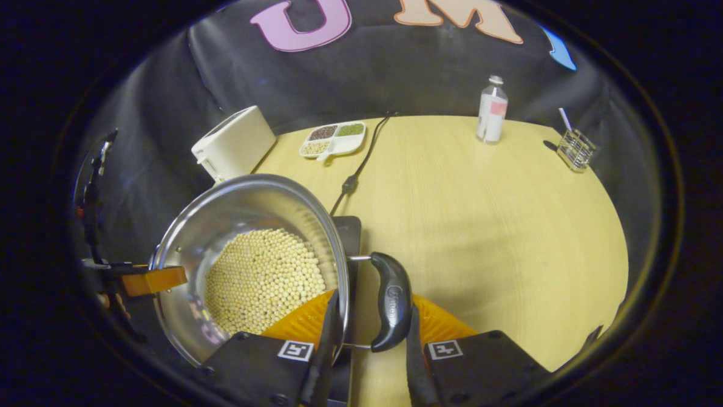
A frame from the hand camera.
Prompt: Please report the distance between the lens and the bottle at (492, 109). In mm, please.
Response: It's 294 mm away.

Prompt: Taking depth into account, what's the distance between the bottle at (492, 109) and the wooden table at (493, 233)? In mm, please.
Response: 293 mm

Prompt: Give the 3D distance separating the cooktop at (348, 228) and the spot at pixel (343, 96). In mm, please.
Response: I'd say 479 mm.

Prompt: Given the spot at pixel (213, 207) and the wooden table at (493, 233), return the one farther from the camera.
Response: The wooden table at (493, 233), it's more distant.

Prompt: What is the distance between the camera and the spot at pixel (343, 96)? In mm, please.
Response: 500 mm.

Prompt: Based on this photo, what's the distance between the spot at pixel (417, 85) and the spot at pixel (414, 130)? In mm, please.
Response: Just about 168 mm.

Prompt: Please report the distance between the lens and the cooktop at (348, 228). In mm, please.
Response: Looks like 231 mm.

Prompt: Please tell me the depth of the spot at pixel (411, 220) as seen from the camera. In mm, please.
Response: 279 mm from the camera.

